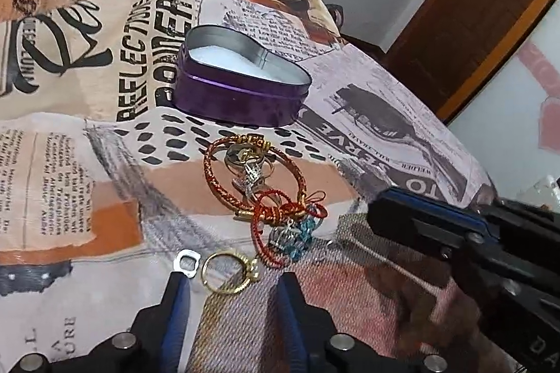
Input: Would pulling the newspaper-print cloth located at x=21, y=222 to the right bring it closer to the centre of the photo?
[1] no
[2] yes
Output: 2
Input: Would turning the camera right reduce the error in centring the newspaper-print cloth located at x=21, y=222?
[1] no
[2] yes
Output: 1
